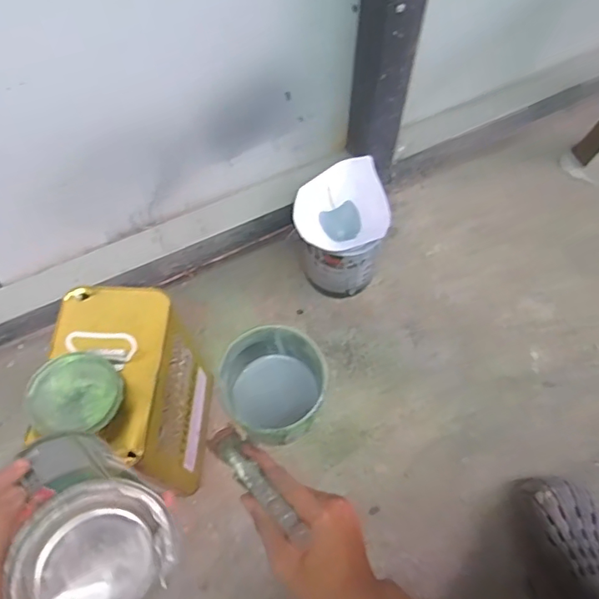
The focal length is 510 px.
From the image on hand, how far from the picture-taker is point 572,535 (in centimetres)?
58.1

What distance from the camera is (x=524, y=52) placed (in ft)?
2.569

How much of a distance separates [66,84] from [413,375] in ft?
1.837

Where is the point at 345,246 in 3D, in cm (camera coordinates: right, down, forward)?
(6.0, -6.8, 65.9)

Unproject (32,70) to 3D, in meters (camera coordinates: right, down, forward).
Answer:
(-0.283, -0.243, 0.544)

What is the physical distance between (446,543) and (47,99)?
27.53 inches

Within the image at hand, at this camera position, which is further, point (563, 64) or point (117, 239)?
point (563, 64)

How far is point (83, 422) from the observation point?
1.449 ft

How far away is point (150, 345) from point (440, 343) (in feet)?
1.421

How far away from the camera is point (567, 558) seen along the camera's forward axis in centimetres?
55.9

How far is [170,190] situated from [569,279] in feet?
2.023

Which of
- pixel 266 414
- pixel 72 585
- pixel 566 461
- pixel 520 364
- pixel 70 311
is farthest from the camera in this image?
pixel 520 364

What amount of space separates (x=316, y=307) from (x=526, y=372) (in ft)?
1.021

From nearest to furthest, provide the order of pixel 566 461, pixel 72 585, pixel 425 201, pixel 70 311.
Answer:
pixel 72 585
pixel 70 311
pixel 566 461
pixel 425 201

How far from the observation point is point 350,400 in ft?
2.312

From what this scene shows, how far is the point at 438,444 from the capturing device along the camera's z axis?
2.207 feet

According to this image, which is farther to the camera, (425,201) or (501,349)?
(425,201)

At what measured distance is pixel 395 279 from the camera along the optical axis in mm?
783

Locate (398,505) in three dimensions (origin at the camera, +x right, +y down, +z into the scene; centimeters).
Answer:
(12.6, 26.3, 65.2)

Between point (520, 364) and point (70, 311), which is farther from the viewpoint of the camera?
point (520, 364)

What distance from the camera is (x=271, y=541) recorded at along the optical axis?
0.427 m

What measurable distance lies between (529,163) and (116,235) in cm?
68.9

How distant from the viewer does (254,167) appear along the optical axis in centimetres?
67.3
